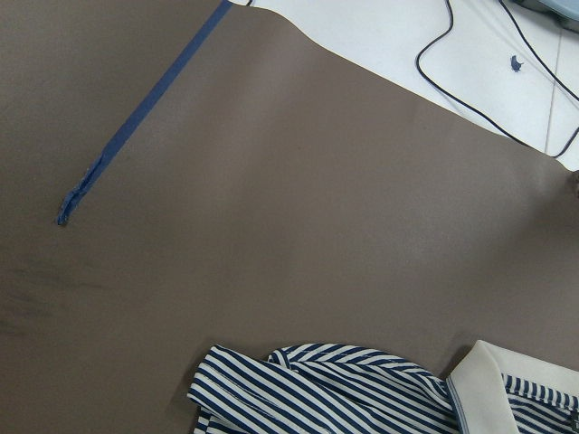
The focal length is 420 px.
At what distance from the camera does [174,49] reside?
35.7 cm

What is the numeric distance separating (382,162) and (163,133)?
18.0cm

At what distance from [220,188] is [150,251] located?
0.068 meters

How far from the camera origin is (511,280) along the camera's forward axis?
0.338 meters

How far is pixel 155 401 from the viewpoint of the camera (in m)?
0.248

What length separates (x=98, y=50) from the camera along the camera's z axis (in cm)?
33.9

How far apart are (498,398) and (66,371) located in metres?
0.269

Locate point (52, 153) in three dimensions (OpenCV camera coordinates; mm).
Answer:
(-166, -47, 295)

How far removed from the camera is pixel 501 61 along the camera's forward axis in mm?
615

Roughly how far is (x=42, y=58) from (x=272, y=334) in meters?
0.274

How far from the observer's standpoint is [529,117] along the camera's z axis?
0.578 metres

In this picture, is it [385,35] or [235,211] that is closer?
[235,211]

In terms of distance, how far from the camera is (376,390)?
0.906 feet

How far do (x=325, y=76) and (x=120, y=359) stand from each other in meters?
0.284

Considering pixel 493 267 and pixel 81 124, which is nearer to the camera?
pixel 81 124

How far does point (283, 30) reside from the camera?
0.394 meters

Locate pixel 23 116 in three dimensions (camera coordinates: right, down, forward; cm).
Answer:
(-19.1, -7.4, 30.2)

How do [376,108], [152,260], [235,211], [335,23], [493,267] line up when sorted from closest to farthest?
[152,260]
[235,211]
[493,267]
[376,108]
[335,23]

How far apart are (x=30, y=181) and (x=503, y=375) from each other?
35.5 cm

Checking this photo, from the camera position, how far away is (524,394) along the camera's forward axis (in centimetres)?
29.7

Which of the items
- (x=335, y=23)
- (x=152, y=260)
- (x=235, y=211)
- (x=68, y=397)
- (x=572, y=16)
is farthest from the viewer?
(x=572, y=16)

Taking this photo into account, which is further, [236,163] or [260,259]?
[236,163]

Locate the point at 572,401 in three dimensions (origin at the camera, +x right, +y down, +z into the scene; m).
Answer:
(0.204, 0.132, 0.302)
